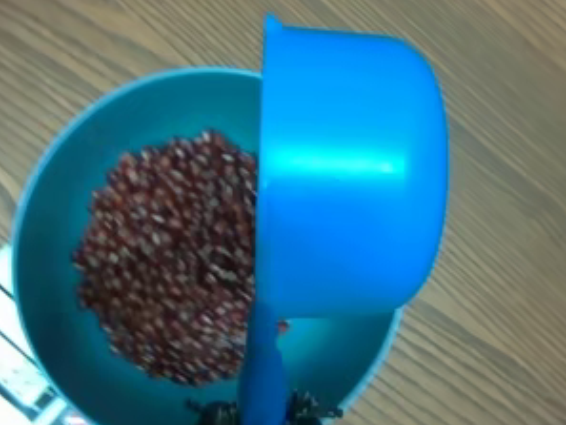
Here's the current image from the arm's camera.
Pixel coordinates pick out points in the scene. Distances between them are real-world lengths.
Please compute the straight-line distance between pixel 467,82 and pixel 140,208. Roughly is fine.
0.24 meters.
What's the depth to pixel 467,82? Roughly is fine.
0.41 meters.
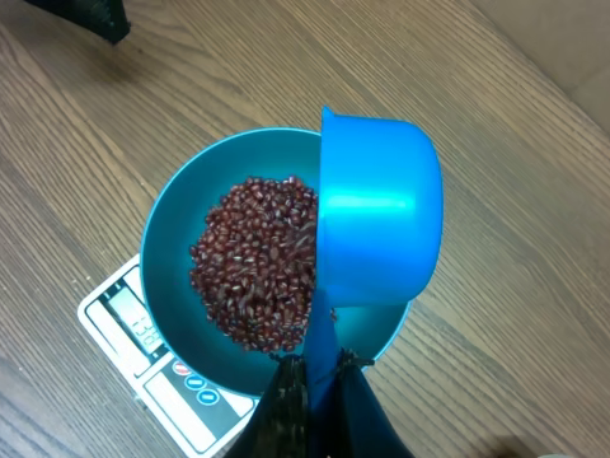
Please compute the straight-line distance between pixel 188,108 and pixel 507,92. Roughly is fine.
0.31 meters.
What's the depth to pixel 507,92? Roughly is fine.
0.40 meters.
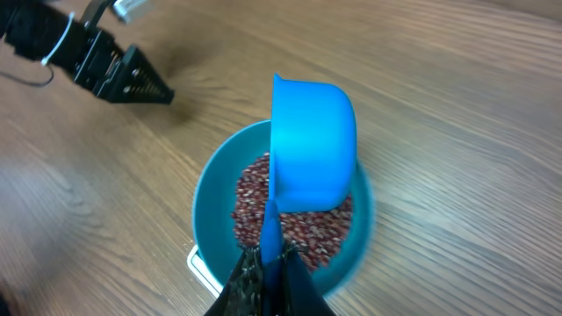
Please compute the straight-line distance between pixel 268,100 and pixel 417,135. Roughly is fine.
0.20 meters.
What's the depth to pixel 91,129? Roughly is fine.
0.50 meters.
